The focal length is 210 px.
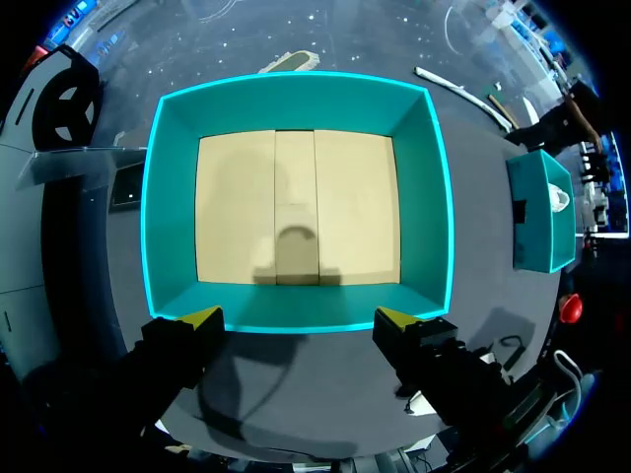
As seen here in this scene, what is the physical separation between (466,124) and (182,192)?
62.8 cm

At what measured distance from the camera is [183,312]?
0.211 m

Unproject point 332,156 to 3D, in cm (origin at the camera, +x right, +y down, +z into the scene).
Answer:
(4.3, -13.1, 33.1)

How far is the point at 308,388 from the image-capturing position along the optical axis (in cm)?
34.2

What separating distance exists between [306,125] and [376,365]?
18.42 inches

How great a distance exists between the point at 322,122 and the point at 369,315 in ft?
0.960

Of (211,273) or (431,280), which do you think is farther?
(211,273)

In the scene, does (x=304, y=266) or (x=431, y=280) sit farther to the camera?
(x=304, y=266)

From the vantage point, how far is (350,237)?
1.095ft

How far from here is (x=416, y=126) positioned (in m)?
0.244

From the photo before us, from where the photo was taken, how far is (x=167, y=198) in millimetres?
242

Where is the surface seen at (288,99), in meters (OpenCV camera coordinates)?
(-0.025, -0.187, 0.244)

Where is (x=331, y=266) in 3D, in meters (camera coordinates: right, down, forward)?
(0.040, 0.051, 0.332)

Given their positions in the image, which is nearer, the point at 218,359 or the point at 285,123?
the point at 285,123

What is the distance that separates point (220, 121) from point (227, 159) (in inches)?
2.69

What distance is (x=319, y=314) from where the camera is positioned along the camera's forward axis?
0.228m

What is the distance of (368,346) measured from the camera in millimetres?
344

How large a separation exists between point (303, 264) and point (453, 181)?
347mm

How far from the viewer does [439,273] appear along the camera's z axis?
22.2cm

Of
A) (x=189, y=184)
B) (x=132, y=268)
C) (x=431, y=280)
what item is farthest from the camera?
(x=132, y=268)

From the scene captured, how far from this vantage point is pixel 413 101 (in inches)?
8.77

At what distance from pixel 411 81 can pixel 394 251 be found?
0.398 m

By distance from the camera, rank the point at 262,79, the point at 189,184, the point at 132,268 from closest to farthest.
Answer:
the point at 262,79
the point at 189,184
the point at 132,268
